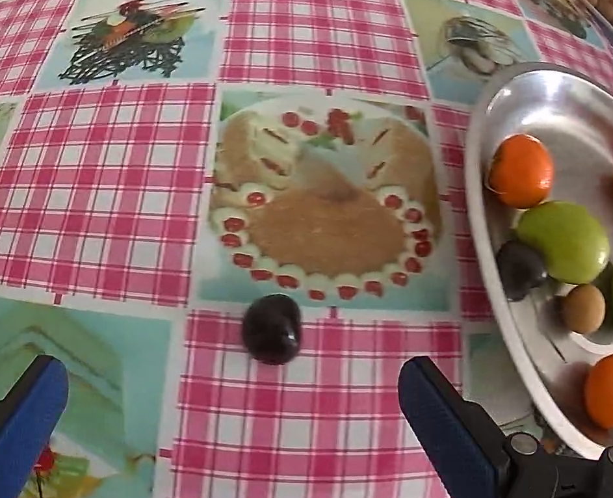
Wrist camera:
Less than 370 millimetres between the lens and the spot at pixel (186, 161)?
yes

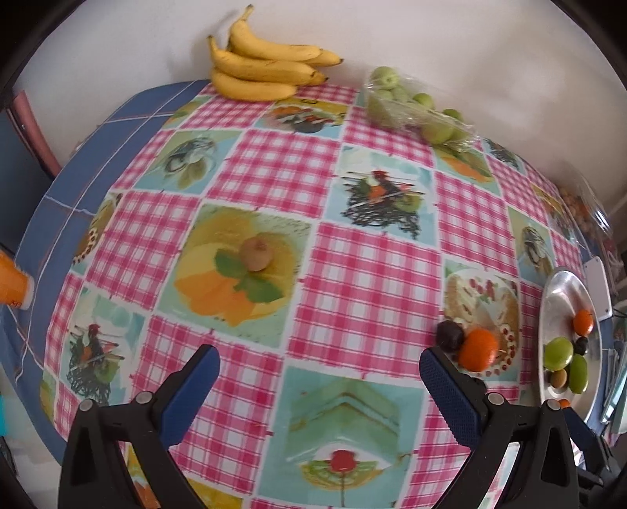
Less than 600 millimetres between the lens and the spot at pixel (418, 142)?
yes

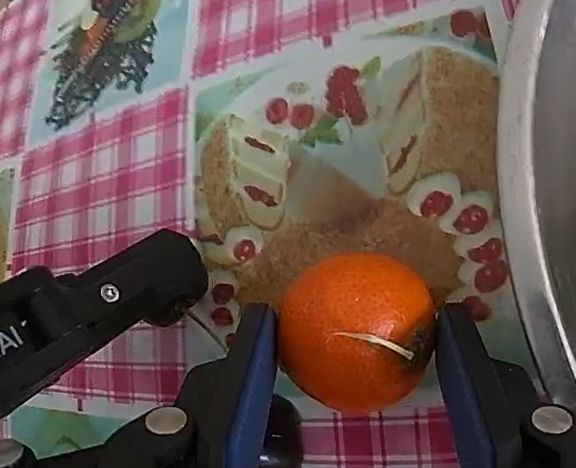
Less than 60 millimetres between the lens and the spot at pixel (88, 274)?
no

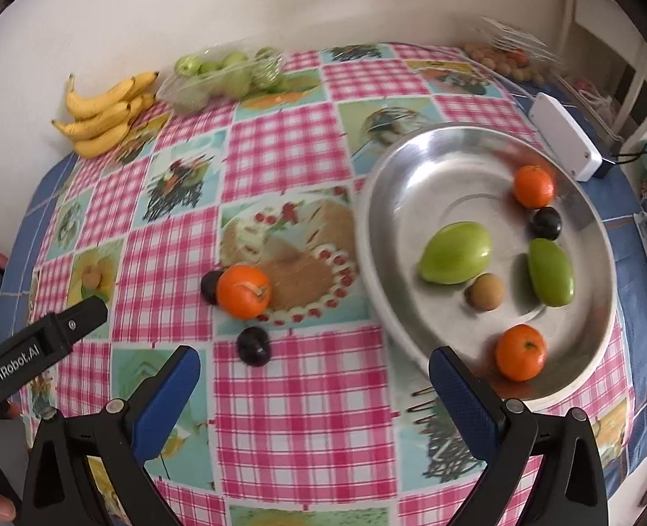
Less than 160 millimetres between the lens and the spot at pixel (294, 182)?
no

